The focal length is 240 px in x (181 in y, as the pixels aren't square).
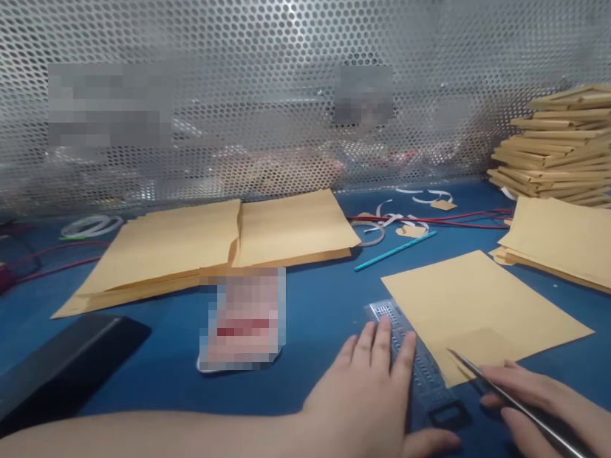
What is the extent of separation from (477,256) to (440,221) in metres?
0.119

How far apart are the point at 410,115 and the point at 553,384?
1.089 m

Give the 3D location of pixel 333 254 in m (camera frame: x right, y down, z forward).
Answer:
(0.046, 0.054, 0.379)

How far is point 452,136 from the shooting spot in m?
0.615

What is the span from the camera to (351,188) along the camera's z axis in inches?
23.63

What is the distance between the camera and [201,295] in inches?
15.02

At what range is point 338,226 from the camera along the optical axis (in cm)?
45.7

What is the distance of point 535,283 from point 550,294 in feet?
0.075

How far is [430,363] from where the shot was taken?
0.214 metres

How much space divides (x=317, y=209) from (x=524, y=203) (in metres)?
0.401

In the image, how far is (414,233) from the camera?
402 millimetres

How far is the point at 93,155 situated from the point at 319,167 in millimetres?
647

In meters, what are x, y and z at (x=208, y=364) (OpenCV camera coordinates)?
(-0.095, 0.185, 0.268)

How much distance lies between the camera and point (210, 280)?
378mm

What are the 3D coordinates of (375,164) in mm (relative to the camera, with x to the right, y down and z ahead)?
(192, -236, 631)

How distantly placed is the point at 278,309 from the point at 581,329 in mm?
343

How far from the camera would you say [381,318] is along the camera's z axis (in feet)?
0.884

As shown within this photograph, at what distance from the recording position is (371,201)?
21.18 inches
